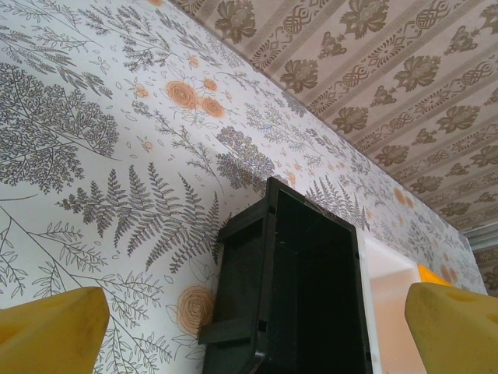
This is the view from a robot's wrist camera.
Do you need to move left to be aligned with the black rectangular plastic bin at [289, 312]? no
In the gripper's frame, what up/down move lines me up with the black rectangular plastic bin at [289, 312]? The gripper should go 179 mm down.
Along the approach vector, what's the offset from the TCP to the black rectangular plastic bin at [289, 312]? Roughly 155 mm ahead of the tips.
